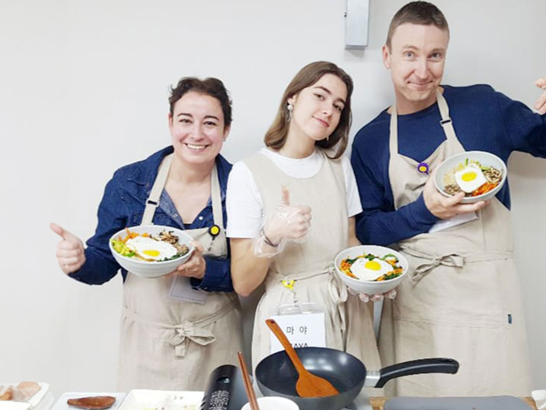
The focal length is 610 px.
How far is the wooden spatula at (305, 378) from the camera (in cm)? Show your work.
Edge pixels: (266, 319), (334, 396)
Actual size ≈ 24.3 cm
Size in pixels = √((334 − 266)² + (396 − 319)²) = 103 px
Distance from the camera = focal length × actual size ÷ size in pixels = 610 × 24.3 ÷ 103 = 143.9 cm
